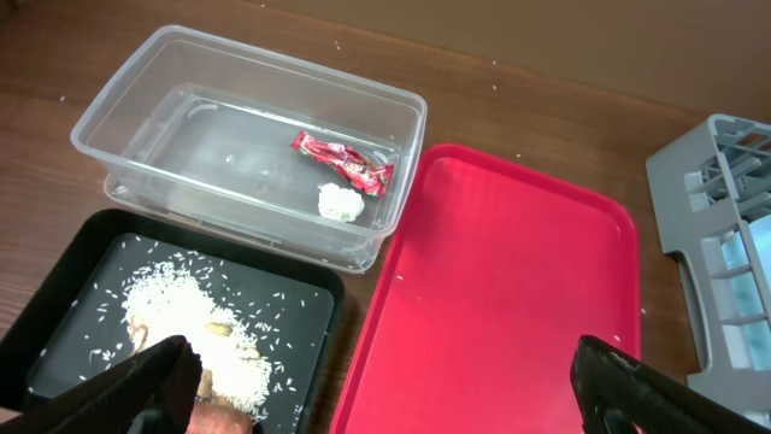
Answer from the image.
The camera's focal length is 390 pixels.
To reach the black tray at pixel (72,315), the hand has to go left.
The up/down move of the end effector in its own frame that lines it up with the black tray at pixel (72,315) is 179 millimetres down.
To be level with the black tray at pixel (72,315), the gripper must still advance 225 millimetres.
